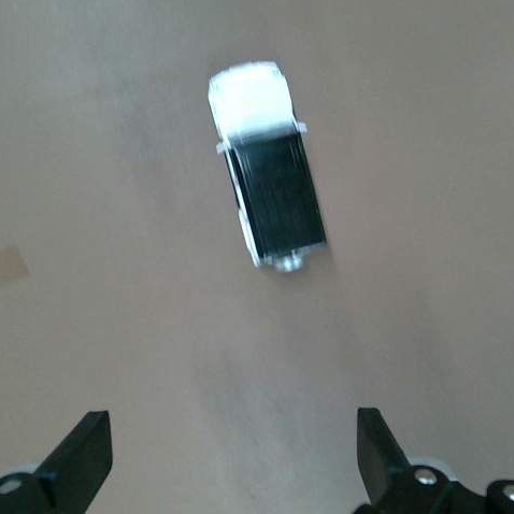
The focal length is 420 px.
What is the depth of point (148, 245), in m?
0.294
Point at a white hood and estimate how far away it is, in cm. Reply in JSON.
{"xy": [252, 102], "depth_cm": 26.3}
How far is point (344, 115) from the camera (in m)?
0.292
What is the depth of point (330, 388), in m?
0.316
